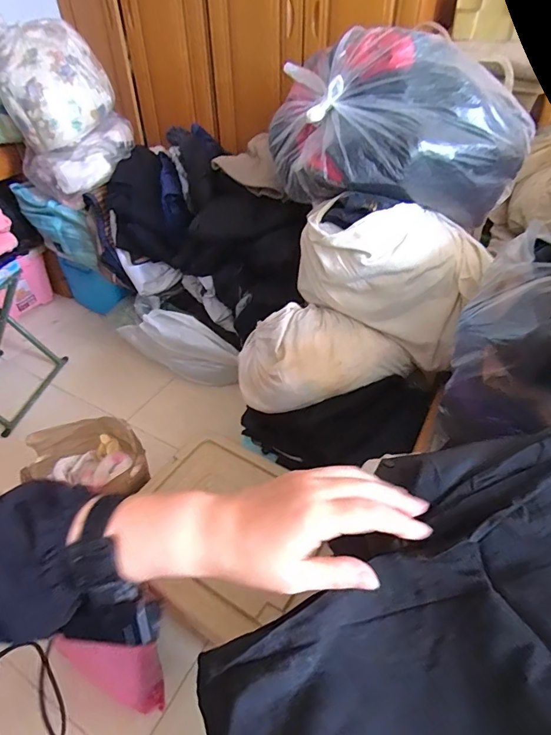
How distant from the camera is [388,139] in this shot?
30.33 inches

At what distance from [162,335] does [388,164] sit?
0.87 metres

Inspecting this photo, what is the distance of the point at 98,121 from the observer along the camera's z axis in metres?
1.36

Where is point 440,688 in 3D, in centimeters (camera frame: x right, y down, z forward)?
(11.0, 21.4, 28.1)

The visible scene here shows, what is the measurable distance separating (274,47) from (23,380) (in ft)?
4.93

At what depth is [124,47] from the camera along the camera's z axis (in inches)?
69.39

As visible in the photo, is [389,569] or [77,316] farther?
[77,316]

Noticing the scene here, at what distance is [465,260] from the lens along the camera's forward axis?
806 mm

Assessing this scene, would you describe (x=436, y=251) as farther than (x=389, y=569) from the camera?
Yes

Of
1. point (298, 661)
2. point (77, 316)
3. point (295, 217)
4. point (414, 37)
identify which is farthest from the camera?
point (77, 316)

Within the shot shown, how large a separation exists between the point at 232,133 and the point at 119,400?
1.15 metres

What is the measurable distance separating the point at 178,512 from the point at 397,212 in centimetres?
67.7

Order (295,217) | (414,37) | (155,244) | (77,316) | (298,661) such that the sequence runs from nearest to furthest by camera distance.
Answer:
(298,661) < (414,37) < (295,217) < (155,244) < (77,316)

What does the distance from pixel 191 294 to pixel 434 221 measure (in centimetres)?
96.7

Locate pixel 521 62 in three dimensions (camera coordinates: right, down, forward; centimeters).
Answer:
(74.8, -92.7, 128.3)

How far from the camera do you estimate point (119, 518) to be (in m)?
0.32

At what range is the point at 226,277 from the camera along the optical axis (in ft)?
4.40

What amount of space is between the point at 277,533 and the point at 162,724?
0.79 metres

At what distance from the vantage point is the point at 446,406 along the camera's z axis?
709mm

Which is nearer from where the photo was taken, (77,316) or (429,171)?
(429,171)

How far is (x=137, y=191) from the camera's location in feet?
4.30

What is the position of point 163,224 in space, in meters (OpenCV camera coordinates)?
(-0.353, -0.451, 1.335)

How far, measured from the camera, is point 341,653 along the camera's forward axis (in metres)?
0.30
